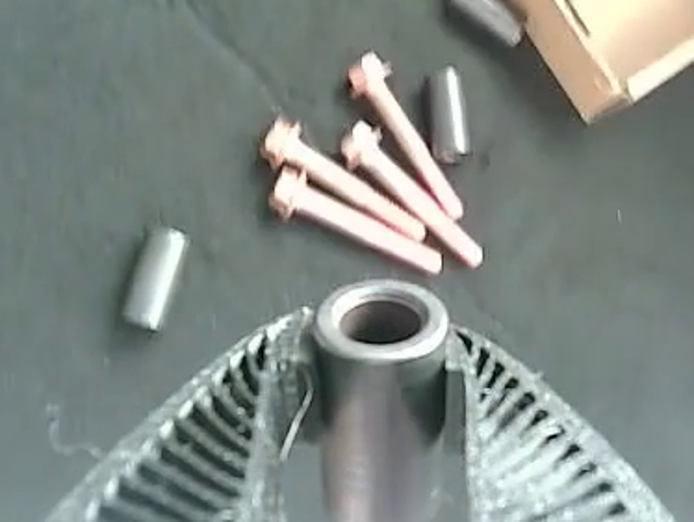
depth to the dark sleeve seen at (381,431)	12.5 cm
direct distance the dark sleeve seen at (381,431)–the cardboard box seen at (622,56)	33.1 cm
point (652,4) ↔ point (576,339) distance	17.4 cm
